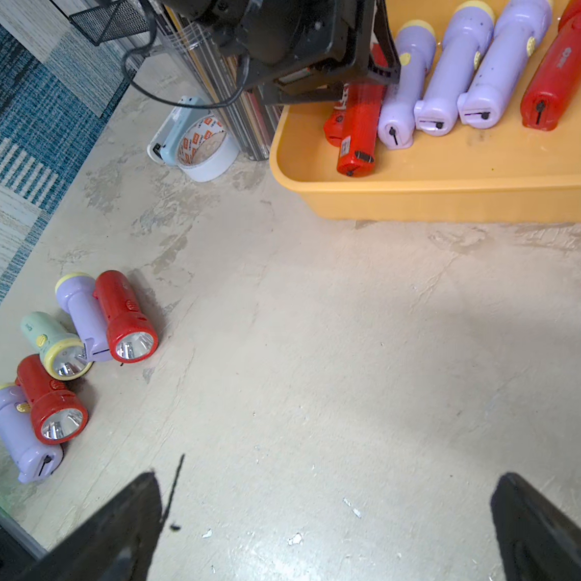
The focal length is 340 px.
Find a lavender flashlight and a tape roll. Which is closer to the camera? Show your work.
Lavender flashlight: pixel (475, 112), depth ≈ 31.7 cm
Tape roll: pixel (203, 138), depth ≈ 50.1 cm
Compare the depths: 31.7 < 50.1
Answer: lavender flashlight
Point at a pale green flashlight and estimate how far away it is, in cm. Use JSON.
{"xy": [60, 347], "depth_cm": 38.8}
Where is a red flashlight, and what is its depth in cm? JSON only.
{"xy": [131, 336], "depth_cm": 37.1}
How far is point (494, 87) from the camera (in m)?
0.30
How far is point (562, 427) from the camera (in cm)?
22.6
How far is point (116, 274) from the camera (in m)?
0.42
